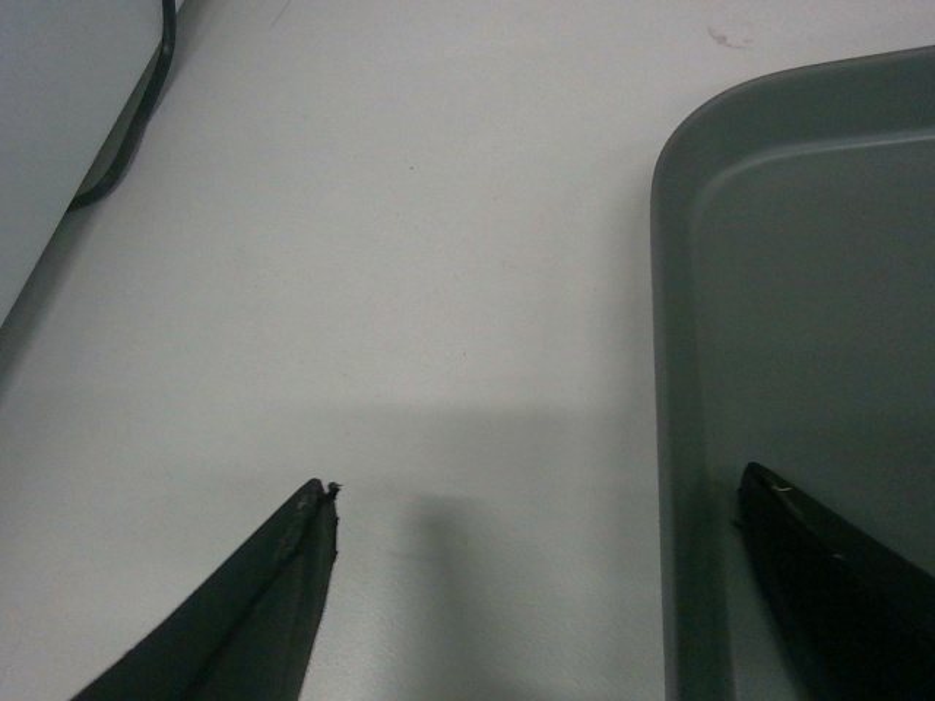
the tray @ (818, 292) left/right of gripper: Right
axial distance tip to the tray @ (818, 292): 3.4 centimeters
the tray @ (818, 292) offset above or below gripper aim (wrist camera): Up by 2.2 centimeters
